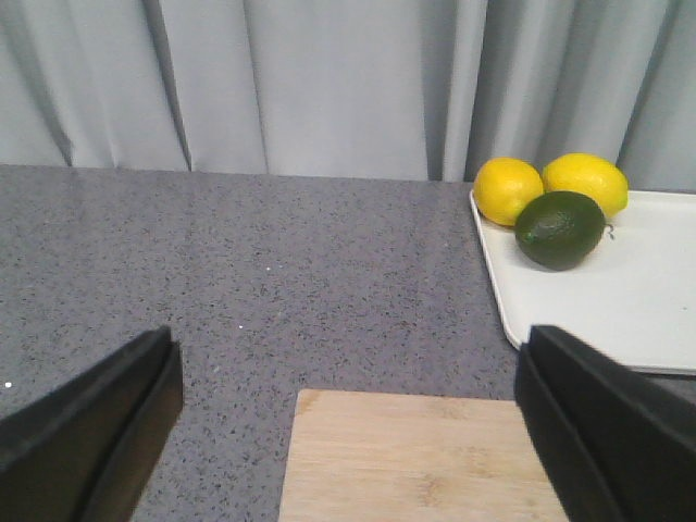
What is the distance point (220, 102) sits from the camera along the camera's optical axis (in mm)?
573

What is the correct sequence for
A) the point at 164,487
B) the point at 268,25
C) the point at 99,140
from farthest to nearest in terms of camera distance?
the point at 99,140, the point at 268,25, the point at 164,487

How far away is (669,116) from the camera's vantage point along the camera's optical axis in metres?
0.61

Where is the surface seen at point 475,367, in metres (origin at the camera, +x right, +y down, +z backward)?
(0.093, 0.095, -0.391)

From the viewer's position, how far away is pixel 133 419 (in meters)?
0.09

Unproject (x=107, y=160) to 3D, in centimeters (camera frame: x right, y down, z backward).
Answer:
(-28.0, -8.9, -62.3)

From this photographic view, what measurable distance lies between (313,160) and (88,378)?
55.4cm

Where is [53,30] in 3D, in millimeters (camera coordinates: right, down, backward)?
(-295, -206, -537)

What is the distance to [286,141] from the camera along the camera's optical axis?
61.0 centimetres

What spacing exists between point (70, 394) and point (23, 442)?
0.01 meters

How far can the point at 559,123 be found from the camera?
634mm

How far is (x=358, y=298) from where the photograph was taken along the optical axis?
45.2 centimetres

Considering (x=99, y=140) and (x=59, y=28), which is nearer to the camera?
(x=59, y=28)

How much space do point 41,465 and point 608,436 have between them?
0.08 meters

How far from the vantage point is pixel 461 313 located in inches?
17.26

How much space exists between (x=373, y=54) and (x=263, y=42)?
11.2 cm

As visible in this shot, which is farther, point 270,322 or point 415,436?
point 270,322

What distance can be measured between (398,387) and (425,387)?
0.063 feet

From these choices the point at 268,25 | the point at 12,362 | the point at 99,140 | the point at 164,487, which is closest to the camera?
the point at 164,487

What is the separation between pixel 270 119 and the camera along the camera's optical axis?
0.59m

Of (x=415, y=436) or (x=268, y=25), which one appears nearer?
(x=415, y=436)

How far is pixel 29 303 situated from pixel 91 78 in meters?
0.26

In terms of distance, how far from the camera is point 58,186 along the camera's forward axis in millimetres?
591
